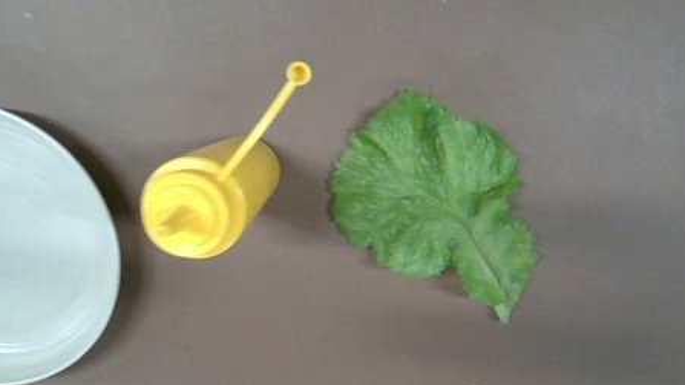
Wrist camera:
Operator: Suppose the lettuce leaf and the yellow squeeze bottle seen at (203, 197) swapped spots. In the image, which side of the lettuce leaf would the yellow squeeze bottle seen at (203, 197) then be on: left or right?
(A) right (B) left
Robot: (A)
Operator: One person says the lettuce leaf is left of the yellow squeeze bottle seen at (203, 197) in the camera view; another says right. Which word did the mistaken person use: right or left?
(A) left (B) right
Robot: (A)
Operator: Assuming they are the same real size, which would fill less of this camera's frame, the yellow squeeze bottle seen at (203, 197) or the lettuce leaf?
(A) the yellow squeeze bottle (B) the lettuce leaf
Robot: (B)
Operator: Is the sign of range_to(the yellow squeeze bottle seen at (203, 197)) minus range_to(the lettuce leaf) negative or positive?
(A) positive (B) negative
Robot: (B)
